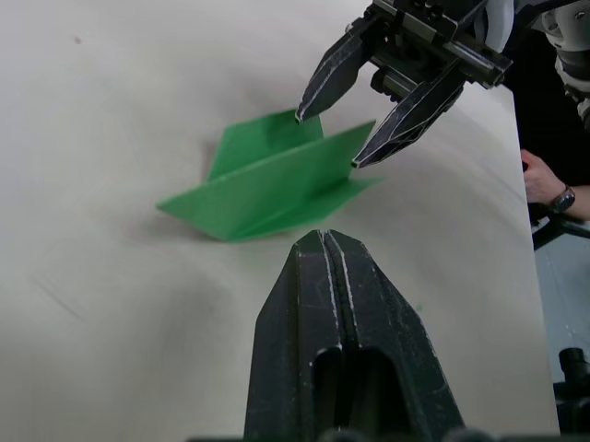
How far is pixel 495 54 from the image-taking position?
0.163 m

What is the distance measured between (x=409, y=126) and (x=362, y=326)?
136 mm

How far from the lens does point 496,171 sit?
367 millimetres

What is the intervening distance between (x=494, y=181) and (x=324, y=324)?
349mm

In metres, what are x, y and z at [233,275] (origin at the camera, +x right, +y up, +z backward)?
(-0.026, -0.024, -0.156)

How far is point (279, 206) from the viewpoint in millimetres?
183

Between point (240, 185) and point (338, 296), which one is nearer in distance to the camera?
point (338, 296)

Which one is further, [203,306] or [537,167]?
[537,167]

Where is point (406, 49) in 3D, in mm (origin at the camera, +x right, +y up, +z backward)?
(58, 89, -188)

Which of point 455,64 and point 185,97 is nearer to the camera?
point 455,64

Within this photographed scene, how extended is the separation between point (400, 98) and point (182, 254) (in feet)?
0.449

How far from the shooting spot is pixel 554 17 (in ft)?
0.752

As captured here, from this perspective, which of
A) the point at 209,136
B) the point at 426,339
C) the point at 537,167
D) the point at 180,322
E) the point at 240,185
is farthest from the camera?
the point at 537,167

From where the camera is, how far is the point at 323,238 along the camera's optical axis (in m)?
0.089

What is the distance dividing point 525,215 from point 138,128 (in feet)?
1.067

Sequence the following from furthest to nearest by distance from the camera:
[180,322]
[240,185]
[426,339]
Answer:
[240,185]
[180,322]
[426,339]

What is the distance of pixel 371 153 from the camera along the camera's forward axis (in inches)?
6.63

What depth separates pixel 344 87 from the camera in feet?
0.661

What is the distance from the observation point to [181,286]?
142 millimetres

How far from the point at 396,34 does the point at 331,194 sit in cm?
9.1

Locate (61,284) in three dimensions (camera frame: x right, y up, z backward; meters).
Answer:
(-0.082, -0.022, -0.125)

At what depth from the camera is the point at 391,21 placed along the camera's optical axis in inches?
7.32

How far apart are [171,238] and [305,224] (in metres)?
0.066
